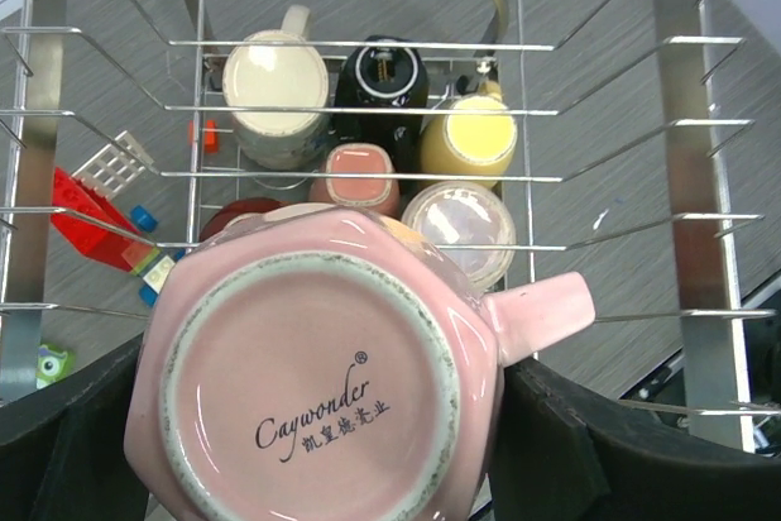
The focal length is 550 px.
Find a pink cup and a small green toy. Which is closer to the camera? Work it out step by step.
Pink cup: pixel (330, 348), depth ≈ 9.8 cm
Small green toy: pixel (54, 359), depth ≈ 52.0 cm
Compare the depths: 9.8 < 52.0
Closer: pink cup
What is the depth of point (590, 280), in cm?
55.9
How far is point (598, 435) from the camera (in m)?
0.079
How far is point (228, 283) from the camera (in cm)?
9.7
